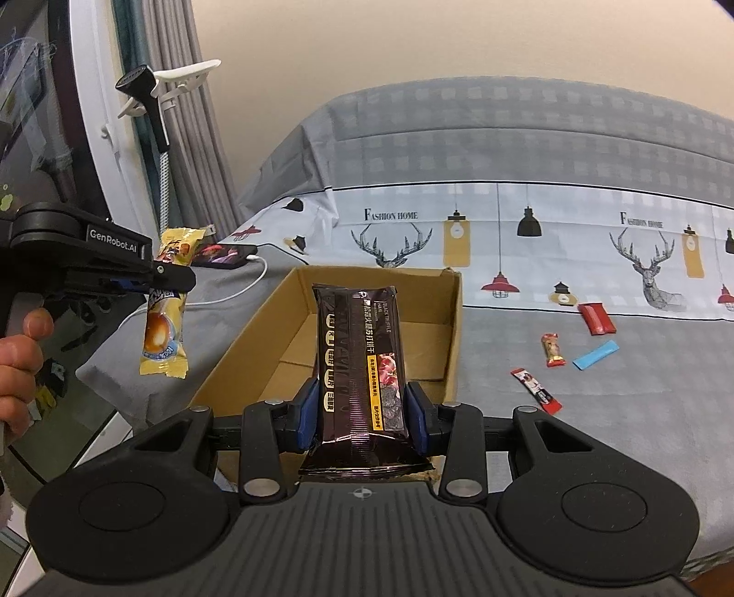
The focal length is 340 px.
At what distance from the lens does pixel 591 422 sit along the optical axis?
37.5 centimetres

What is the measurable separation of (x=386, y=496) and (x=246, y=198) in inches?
38.79

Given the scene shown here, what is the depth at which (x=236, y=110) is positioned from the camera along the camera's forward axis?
955 mm

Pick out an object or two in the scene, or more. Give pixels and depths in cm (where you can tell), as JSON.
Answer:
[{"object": "small candy", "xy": [553, 350], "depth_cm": 49.2}, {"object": "cardboard box", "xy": [452, 322]}, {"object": "blue stick", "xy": [595, 355], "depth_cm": 46.9}, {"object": "red-and-white sachet", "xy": [536, 391], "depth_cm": 43.8}, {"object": "dark brown biscuit pack", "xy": [360, 358], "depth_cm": 12.9}, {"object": "red packet", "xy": [597, 318], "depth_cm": 52.2}]

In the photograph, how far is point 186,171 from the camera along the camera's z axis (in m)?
0.810

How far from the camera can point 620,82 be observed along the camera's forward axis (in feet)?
1.827

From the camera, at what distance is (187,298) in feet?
1.545

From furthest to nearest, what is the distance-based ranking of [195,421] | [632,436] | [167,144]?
[167,144] → [632,436] → [195,421]

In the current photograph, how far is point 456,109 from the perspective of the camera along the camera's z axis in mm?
656

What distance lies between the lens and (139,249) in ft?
0.525

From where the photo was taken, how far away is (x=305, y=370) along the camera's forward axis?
0.515 m

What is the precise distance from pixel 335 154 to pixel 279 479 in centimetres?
82.3

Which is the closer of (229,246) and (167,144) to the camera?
(229,246)

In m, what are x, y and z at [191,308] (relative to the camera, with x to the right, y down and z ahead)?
(-0.256, 0.002, 0.460)

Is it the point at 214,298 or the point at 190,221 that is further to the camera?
the point at 190,221

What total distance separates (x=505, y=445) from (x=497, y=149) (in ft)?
2.397

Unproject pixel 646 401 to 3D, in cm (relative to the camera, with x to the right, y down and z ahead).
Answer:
(41.9, 14.0, 37.0)

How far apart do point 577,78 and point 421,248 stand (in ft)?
2.084
